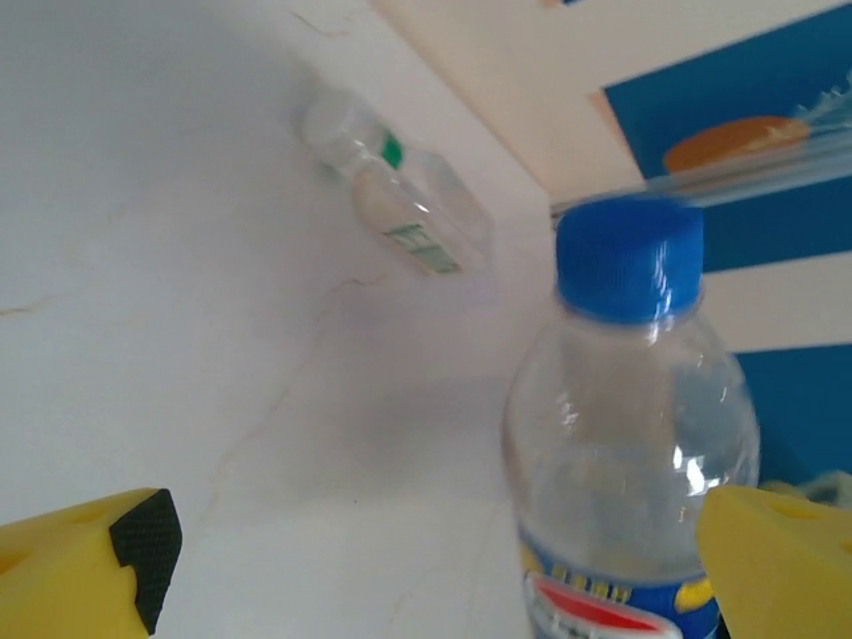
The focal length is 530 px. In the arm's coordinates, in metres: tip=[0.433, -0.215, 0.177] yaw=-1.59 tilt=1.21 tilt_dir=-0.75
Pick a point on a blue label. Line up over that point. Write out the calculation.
Blue label: at (573, 605)
Going straight down, the gripper lands at: (15, 506)
Gap right in the image ≈ 0.089 m
Gap up in the image ≈ -0.030 m
Image right, in the arm's axes = (cos(yaw), sin(yaw)) = (cos(-1.59), sin(-1.59)) = (-0.019, -1.000)
Image up, in the arm's axes = (-sin(yaw), cos(yaw)) = (1.000, -0.019)
Move = gap right · image right + gap up · image up = 0.089 · (-0.019, -1.000) + (-0.030) · (1.000, -0.019) = (-0.032, -0.088) m
Goal = tip + move = (0.433, -0.215) + (-0.032, -0.088) = (0.401, -0.303) m
Distance to move = √((-0.032)² + (-0.088)²) = 0.094 m
Lined up before moving (within 0.02 m)? 0.094 ≥ 0.02, so no
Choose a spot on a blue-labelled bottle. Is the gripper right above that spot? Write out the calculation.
Blue-labelled bottle: at (629, 420)
Going straight down, the gripper lands at: (15, 506)
Gap right in the image ≈ 0.050 m
Gap up in the image ≈ 0.020 m
Image right, in the arm's axes = (cos(yaw), sin(yaw)) = (cos(-1.59), sin(-1.59)) = (-0.019, -1.000)
Image up, in the arm's axes = (-sin(yaw), cos(yaw)) = (1.000, -0.019)
Move = gap right · image right + gap up · image up = 0.050 · (-0.019, -1.000) + 0.020 · (1.000, -0.019) = (0.019, -0.050) m
Goal = tip + move = (0.433, -0.215) + (0.019, -0.050) = (0.452, -0.265) m
Distance to move = √(0.019² + (-0.050)²) = 0.053 m
Lined up (within 0.02 m)? 0.053 ≥ 0.02, so no
